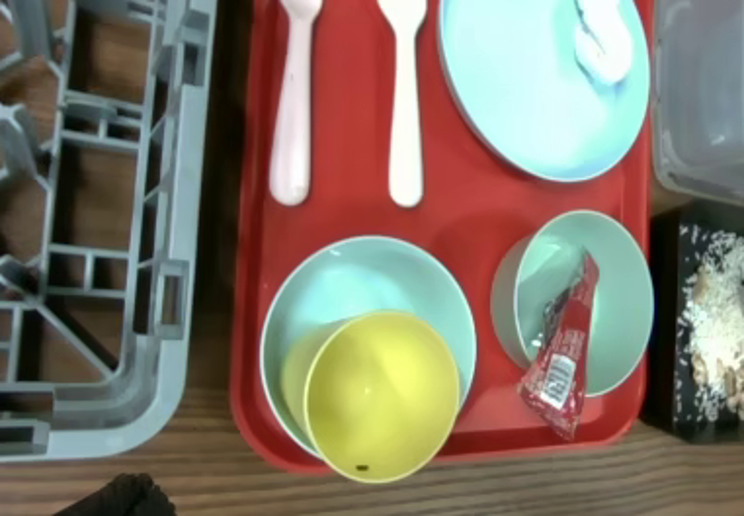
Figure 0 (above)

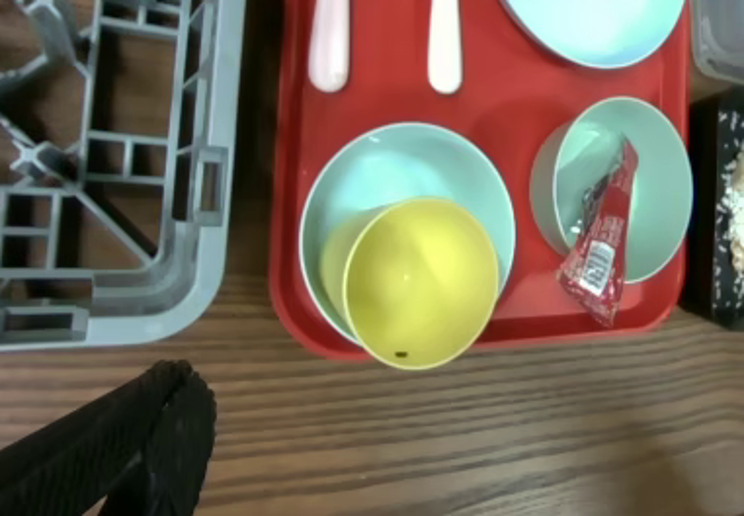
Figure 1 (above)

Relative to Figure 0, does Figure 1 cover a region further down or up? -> Down.
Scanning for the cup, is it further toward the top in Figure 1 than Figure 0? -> Yes.
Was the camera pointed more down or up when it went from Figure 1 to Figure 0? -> Up.
